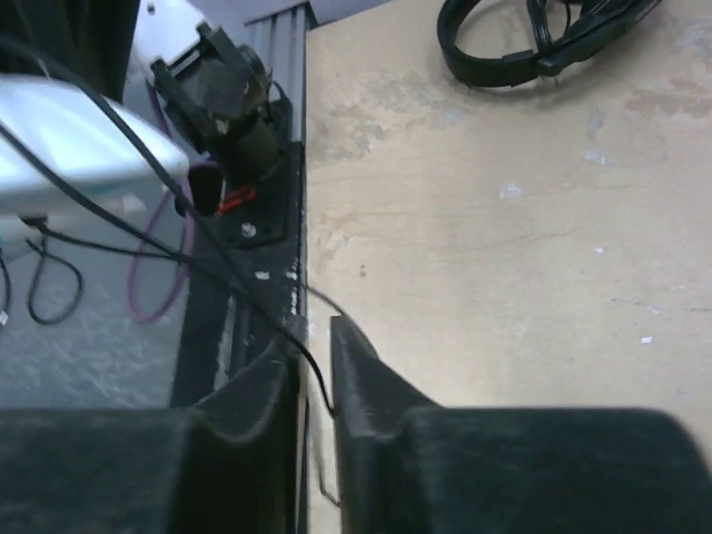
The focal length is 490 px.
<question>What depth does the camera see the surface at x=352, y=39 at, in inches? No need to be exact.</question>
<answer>23</answer>
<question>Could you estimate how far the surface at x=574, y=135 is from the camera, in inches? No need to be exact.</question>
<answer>16</answer>
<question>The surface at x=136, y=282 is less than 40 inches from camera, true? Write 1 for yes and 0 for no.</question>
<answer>1</answer>
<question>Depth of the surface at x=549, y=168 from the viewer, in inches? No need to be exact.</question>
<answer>16</answer>
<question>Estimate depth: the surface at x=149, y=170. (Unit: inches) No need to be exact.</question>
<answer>3</answer>
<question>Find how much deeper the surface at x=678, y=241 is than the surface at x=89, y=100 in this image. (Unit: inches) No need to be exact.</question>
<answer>10</answer>
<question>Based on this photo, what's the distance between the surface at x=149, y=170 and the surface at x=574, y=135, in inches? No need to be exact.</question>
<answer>16</answer>
